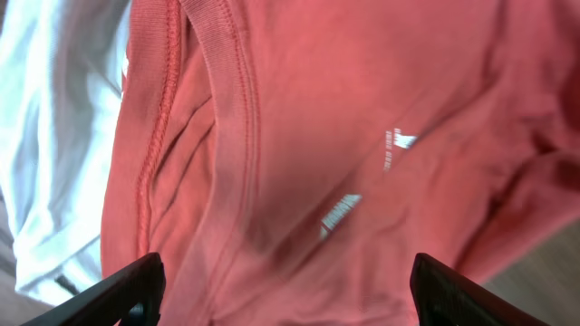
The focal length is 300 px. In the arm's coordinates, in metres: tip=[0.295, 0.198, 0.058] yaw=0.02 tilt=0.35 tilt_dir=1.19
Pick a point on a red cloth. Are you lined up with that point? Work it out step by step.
Red cloth: at (283, 200)
Where the gripper would land: (272, 214)
Error right in the picture ≈ 0.005 m
Error up in the picture ≈ 0.008 m
Picture right, in the arm's axes = (cos(yaw), sin(yaw)) = (cos(0.02), sin(0.02)) = (1.000, 0.020)
Picture up, in the arm's axes = (-sin(yaw), cos(yaw)) = (-0.020, 1.000)
Move = error right × picture right + error up × picture up = 0.005 × (1.000, 0.020) + 0.008 × (-0.020, 1.000) = (0.005, 0.008) m
Goal = tip + move = (0.295, 0.198) + (0.005, 0.008) = (0.300, 0.206) m
Length of the move = √(0.005² + 0.008²) = 0.009 m
Lined up (within 0.02 m)? 0.009 < 0.02, so yes
